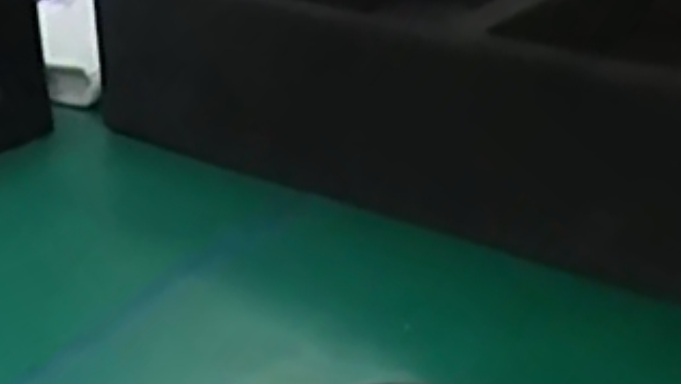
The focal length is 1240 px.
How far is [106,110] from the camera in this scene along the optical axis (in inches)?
33.83

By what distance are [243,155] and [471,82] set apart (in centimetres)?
18.1

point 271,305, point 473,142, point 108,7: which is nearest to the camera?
point 271,305

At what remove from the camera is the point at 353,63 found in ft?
2.359

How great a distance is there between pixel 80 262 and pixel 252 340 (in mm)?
152

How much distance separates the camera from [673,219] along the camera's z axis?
701mm

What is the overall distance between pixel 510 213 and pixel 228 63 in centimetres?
19.7

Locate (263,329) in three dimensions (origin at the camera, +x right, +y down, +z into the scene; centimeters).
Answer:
(-4.0, 7.1, 63.5)

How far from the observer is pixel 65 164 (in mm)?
844

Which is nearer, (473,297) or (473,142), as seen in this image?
(473,297)

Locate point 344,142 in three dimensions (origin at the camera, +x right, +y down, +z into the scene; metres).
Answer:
(0.002, -0.030, 0.757)

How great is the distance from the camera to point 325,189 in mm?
790

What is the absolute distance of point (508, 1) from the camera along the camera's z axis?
0.754m

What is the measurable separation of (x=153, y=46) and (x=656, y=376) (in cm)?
38.8

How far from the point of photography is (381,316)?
2.101 feet

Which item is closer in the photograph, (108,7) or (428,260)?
(428,260)

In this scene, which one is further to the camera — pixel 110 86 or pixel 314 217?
pixel 110 86

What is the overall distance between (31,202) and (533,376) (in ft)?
1.226

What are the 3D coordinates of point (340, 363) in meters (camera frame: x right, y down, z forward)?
(0.000, 0.085, 0.612)

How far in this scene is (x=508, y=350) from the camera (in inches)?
23.63

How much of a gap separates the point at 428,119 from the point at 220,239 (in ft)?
0.452

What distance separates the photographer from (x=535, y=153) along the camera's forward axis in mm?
727

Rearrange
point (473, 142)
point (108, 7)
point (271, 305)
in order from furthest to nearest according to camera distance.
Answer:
point (108, 7) → point (473, 142) → point (271, 305)
